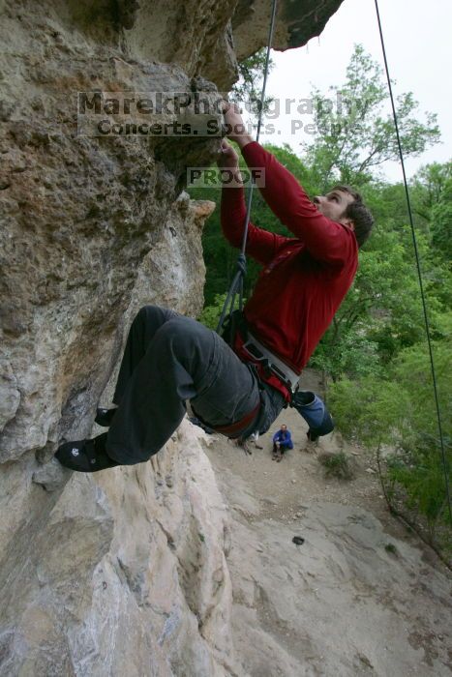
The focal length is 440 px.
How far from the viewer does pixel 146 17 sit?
262cm

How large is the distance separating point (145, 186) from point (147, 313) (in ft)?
2.71

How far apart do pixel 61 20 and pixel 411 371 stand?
9.21 metres

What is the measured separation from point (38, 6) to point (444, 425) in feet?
28.1

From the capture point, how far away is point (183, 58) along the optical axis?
9.46 ft

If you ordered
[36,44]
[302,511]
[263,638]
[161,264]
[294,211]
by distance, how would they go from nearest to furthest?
[36,44]
[294,211]
[161,264]
[263,638]
[302,511]

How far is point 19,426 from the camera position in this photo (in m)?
2.02

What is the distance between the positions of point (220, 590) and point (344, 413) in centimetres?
622

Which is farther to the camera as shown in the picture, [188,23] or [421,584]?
[421,584]

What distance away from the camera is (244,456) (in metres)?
11.2

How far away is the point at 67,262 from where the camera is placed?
206cm

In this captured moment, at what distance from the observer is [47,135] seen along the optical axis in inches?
74.8

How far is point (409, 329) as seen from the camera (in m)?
15.6

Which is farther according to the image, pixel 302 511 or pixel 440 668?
pixel 302 511

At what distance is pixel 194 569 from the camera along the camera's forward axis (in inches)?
195

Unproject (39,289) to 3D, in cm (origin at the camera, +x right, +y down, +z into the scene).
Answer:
(-82, -22, 196)

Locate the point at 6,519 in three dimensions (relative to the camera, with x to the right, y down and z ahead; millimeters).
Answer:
(-1072, 886, 2168)

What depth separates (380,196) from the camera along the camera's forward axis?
19719mm

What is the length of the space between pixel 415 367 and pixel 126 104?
8.96 metres

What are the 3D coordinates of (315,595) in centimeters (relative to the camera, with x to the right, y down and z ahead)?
(136, 393, 679)

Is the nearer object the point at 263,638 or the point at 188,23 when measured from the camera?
the point at 188,23

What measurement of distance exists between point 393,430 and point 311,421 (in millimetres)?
7267

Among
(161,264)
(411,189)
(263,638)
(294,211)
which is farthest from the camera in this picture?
(411,189)
